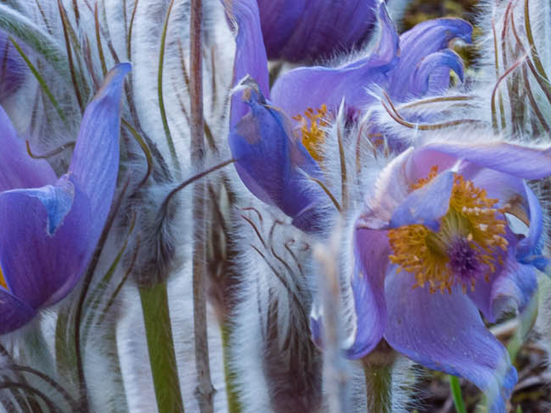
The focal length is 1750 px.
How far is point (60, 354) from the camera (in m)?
0.310
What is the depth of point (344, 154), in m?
0.289
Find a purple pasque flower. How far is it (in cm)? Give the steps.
Position in the image: (456, 255)
Edges: (417, 360), (499, 140)
Apparent size = sqrt((499 - 417)^2 + (360 - 140)^2) = 235 px
Actual size ≈ 3.8 cm
Distance from the camera = focal length * actual size / apparent size = 1750 * 3.8 / 235 = 28.3 cm
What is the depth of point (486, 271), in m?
0.285
